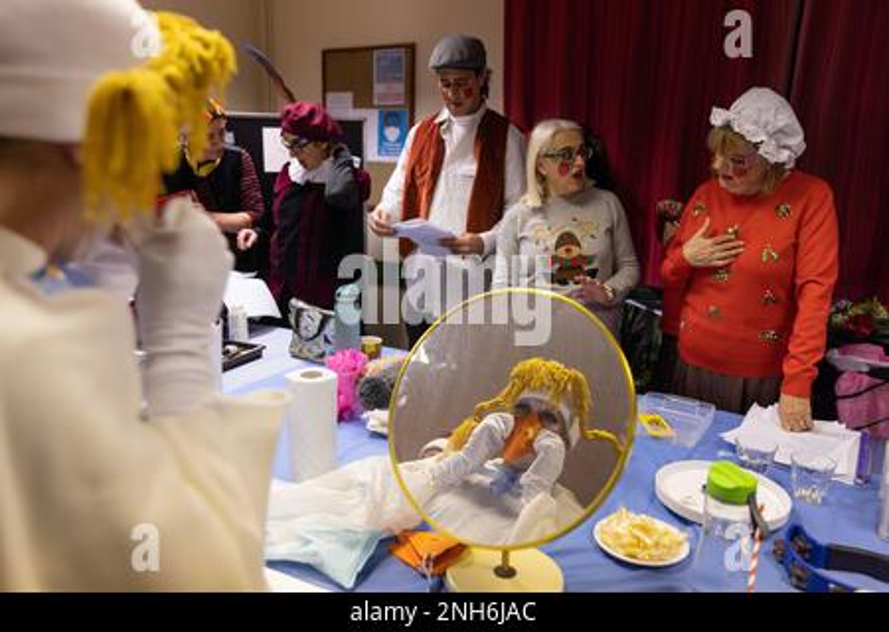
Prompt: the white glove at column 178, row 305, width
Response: Approximately 0.10 meters.

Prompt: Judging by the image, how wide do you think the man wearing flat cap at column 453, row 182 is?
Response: Something like 0.43 meters.

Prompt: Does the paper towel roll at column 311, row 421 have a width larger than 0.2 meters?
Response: No.

